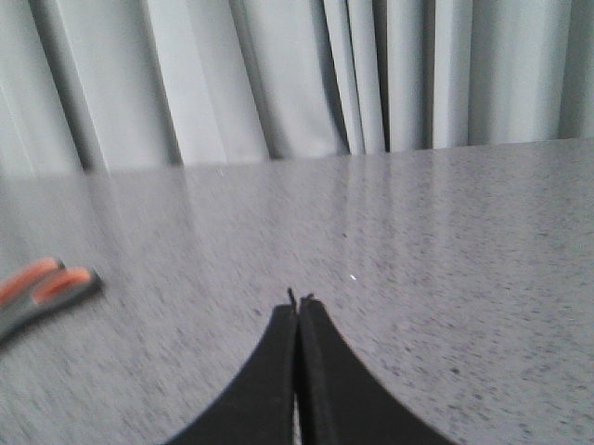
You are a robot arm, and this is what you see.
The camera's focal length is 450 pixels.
The scissors at pixel [46, 286] is located 0.300 m from the end effector's fingertips.
